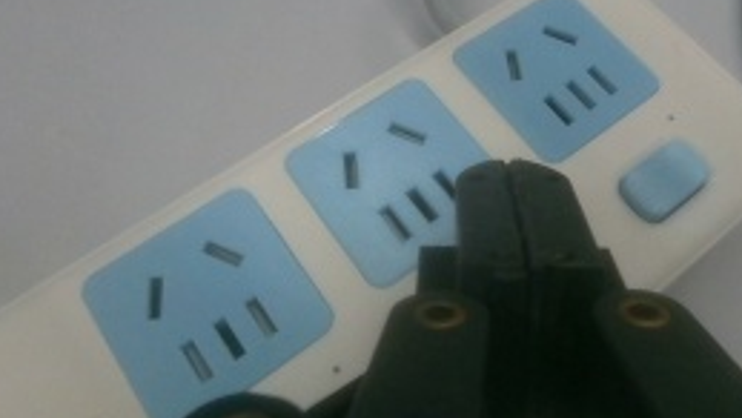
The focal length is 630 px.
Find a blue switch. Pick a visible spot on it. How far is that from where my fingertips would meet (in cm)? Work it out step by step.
Where the fingertips would meet: at (500, 208), depth ≈ 11.2 cm
Blue switch: at (663, 181), depth ≈ 12.5 cm
Forward = object depth - fingertip depth = 12.5 - 11.2 = 1.3 cm
Right of the fingertips ≈ 3.3 cm
Down from the fingertips ≈ -0.5 cm
Distance = sqrt(forward^2 + right^2 + down^2) = sqrt(1.3^2 + 3.3^2 + (-0.5)^2) = 3.6 cm
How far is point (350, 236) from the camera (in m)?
0.118
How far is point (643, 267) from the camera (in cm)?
11.9
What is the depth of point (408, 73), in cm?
13.4
